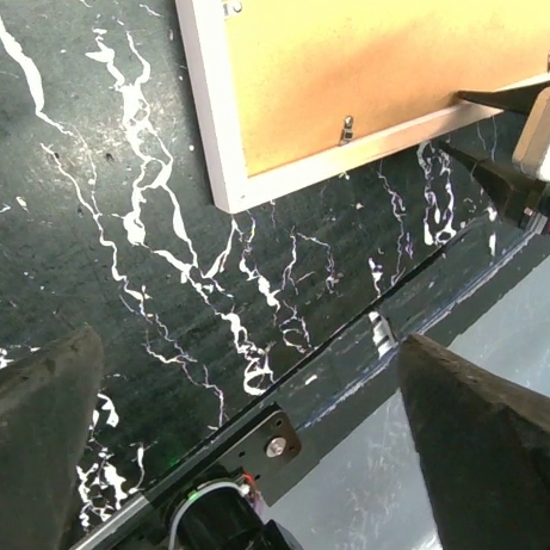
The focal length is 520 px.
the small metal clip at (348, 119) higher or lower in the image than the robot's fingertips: higher
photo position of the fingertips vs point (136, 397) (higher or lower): higher
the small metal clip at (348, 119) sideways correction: 6 cm to the right
